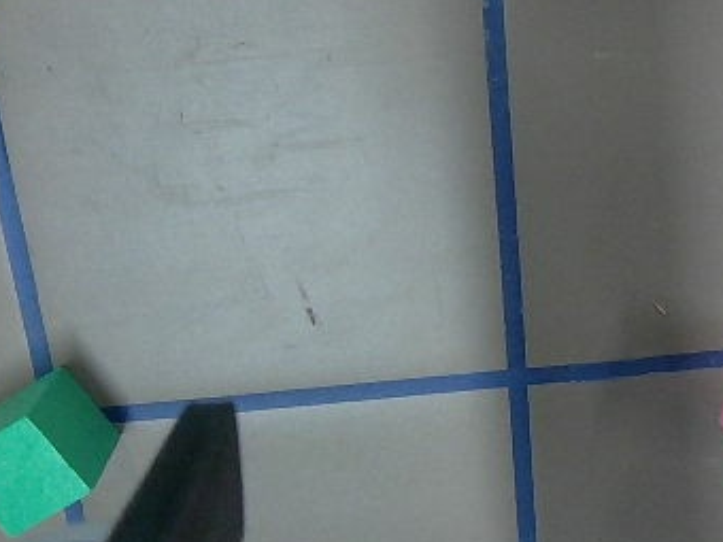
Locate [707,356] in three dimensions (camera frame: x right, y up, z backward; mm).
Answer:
(180, -45, -510)

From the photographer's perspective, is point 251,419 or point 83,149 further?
point 251,419

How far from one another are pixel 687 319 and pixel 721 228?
0.05m

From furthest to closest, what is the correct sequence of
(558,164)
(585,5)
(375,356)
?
(375,356), (558,164), (585,5)

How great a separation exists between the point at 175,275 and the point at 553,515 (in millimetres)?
241

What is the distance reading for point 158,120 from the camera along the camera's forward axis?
48.1cm

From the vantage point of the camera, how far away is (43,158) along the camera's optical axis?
49.1cm

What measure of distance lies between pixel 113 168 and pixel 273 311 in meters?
0.10

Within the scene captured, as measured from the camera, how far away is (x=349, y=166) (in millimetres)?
484

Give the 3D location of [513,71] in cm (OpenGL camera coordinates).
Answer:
(7.2, 9.5, -46.2)

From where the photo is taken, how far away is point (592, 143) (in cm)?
47.2

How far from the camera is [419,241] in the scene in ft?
1.63

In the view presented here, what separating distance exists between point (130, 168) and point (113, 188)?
0.043ft

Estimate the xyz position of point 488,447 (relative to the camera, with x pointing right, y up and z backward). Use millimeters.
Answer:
(68, -94, -536)

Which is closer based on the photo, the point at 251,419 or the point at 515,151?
the point at 515,151

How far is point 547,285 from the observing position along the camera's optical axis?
19.71 inches

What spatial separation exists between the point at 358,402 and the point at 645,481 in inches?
6.37

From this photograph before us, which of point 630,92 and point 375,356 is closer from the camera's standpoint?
point 630,92

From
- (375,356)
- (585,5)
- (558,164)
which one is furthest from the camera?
(375,356)

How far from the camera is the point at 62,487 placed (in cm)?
49.6

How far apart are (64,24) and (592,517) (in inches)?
14.63

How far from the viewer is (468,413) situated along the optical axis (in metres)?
0.53

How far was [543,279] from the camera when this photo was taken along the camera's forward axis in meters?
0.50
